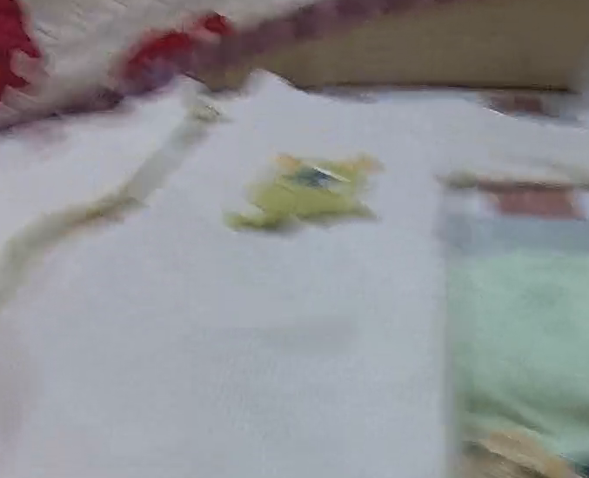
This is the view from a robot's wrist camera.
> Between the red-bear quilt near column 12, row 0 and the point at column 465, row 211, which is at greater depth?
the red-bear quilt near column 12, row 0
> What's the distance from my viewpoint to the point at column 483, row 408? No need to be exact.
around 257 mm
> Of the point at column 420, row 16 and the point at column 152, row 294, which is a longer way from the camera?
the point at column 420, row 16
> Looking at this photo, is the point at column 561, row 391 or the point at column 114, row 29 farther from where the picture was taken?
the point at column 114, row 29
> distance camera the point at column 192, row 118
No need to be exact.
around 722 mm
> What is the Euclidean distance between the point at column 465, row 211 and the red-bear quilt near column 12, row 0? No need to be exact.
around 779 mm
